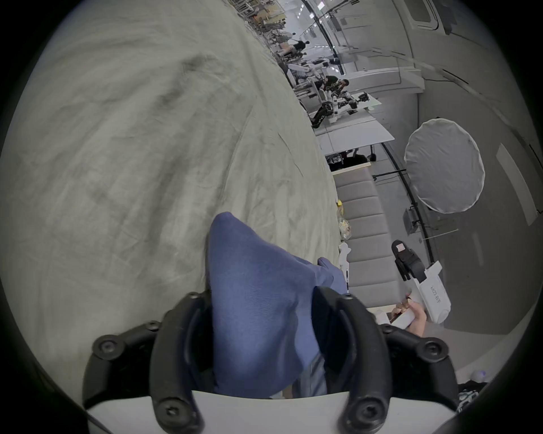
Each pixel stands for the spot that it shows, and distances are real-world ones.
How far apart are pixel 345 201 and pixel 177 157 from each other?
4.223ft

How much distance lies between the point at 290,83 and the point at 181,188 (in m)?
4.148

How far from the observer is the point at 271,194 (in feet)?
0.642

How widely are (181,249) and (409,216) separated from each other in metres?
7.665

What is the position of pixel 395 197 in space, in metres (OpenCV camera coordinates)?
(5.789, -0.950, 6.049)

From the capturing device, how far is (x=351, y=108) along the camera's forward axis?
2035 millimetres

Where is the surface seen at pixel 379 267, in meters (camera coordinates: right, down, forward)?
(0.694, 0.321, 0.856)

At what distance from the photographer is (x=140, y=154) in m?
0.063

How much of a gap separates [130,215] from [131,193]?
0.036 ft

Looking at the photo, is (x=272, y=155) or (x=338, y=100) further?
(x=338, y=100)

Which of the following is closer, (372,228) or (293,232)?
(293,232)

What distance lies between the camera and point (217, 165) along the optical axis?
11.8cm

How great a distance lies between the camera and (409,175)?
3.774 feet

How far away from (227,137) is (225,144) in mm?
10

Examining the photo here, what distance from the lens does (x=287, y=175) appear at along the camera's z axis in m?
0.264

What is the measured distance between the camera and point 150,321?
0.054m

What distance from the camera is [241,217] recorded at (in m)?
0.134

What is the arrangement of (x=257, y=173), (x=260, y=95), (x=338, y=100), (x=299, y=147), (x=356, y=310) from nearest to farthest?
(x=356, y=310) → (x=257, y=173) → (x=260, y=95) → (x=299, y=147) → (x=338, y=100)

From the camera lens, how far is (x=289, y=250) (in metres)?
0.208

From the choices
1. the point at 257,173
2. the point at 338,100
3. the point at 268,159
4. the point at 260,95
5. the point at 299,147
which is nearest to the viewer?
the point at 257,173

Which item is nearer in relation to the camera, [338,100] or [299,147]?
[299,147]

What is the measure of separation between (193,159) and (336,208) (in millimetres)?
1029

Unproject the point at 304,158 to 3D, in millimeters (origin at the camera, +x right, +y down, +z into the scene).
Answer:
(95, -172, 439)
